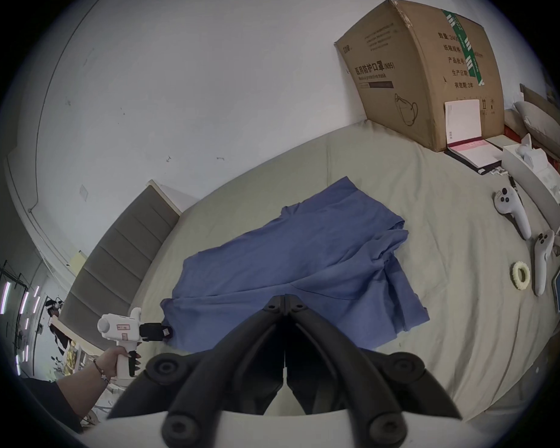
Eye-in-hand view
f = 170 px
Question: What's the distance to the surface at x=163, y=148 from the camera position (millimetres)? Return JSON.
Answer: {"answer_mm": 937}

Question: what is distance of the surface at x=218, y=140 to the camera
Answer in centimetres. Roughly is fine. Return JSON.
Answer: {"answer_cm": 94}

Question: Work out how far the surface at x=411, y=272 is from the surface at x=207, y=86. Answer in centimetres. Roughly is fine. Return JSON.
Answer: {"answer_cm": 118}

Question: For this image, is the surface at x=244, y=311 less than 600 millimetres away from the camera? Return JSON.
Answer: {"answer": true}

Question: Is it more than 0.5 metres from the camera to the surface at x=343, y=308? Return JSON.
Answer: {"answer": false}

